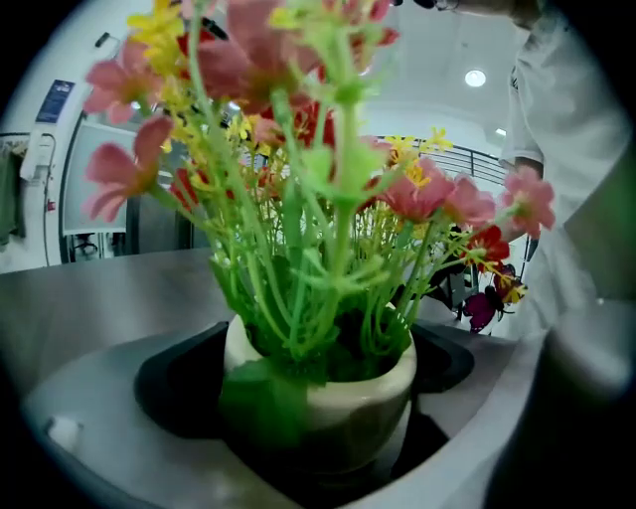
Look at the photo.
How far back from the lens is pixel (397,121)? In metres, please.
3.123 m.
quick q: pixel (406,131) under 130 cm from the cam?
No.
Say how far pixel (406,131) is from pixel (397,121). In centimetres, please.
48.2 cm.
